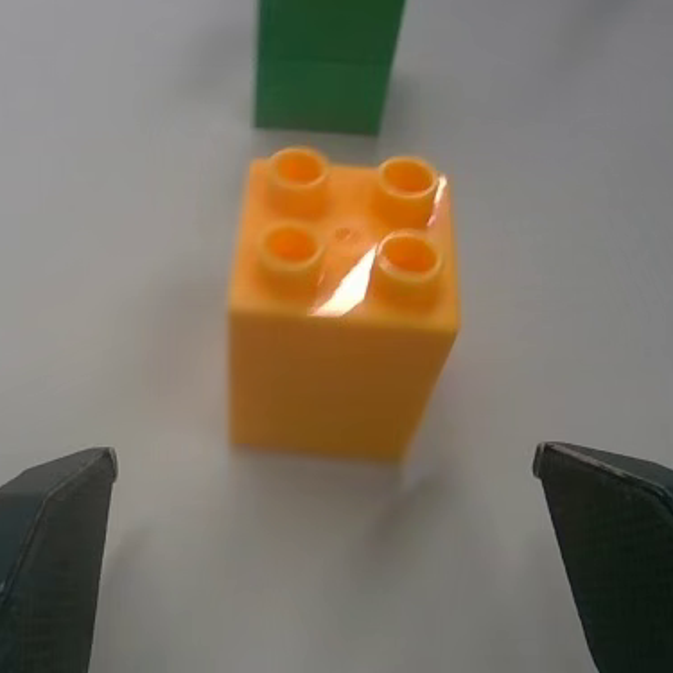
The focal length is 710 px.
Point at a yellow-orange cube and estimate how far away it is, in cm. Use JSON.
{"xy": [343, 288], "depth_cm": 10.1}
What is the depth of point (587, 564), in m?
0.086
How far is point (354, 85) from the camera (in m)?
0.164
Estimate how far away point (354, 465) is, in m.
0.121
